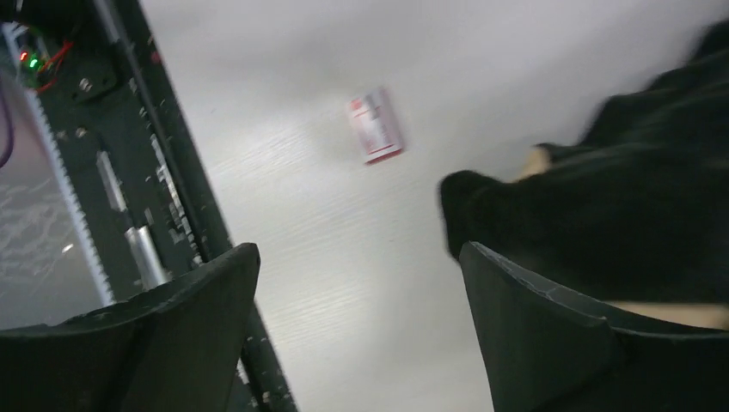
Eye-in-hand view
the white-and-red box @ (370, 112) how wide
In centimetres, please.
Roughly 4.3 cm.
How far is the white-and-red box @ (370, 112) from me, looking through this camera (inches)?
I'd estimate 15.4 in.
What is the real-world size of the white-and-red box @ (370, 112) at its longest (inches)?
I'd say 2.8 in.
